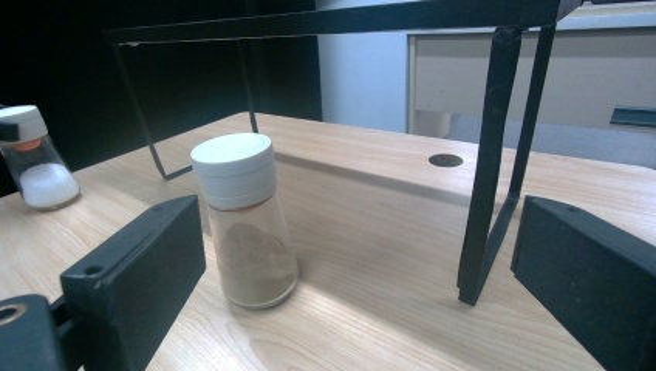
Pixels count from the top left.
Q: To slide the lid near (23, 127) horizontally in the image until it touches the jar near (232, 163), which way does the lid move, right or left?
A: right
Q: If I want to set a napkin beside the lid on the side away from the jar, which side of the lid is that in the image, left or right?
A: left
Q: Would the lid need a longer hook than the jar to pull it in to the camera?
A: yes
Q: A laser rangefinder at the camera fires one pulse that strikes both the jar and the lid. Does the reflection off the jar come back later?
A: no
